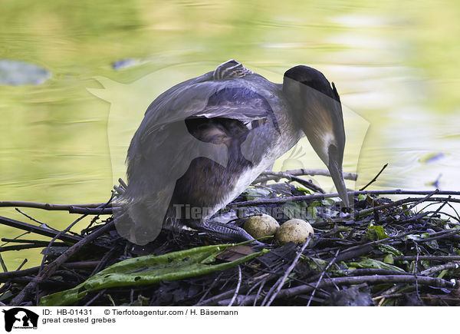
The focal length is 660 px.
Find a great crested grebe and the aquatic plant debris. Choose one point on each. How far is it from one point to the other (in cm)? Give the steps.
Great crested grebe: pixel (222, 145), depth ≈ 91.0 cm
Aquatic plant debris: pixel (149, 272), depth ≈ 83.4 cm
Offset across the image ≈ 18.6 cm
Depth offset = 91.0 − 83.4 = 7.6 cm
Distance = √(offset across the image² + depth offset²) = √(18.6² + 7.6²) = 20.1 cm
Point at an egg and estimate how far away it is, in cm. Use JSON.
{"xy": [294, 231], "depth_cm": 91.7}
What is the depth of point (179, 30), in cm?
108.4
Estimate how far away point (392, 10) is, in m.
1.11
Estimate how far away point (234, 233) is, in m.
0.95
